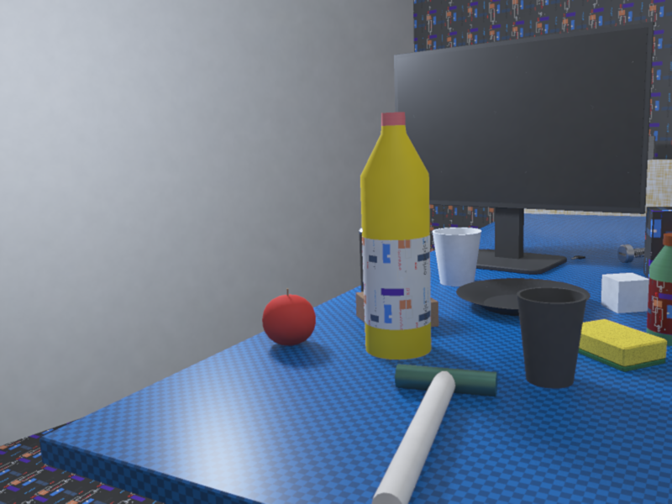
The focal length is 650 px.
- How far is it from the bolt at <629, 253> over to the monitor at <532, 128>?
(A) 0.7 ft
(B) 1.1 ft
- (B)
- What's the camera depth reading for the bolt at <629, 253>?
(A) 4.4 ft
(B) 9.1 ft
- (A)
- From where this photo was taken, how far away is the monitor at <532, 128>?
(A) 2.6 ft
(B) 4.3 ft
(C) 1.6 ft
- (B)
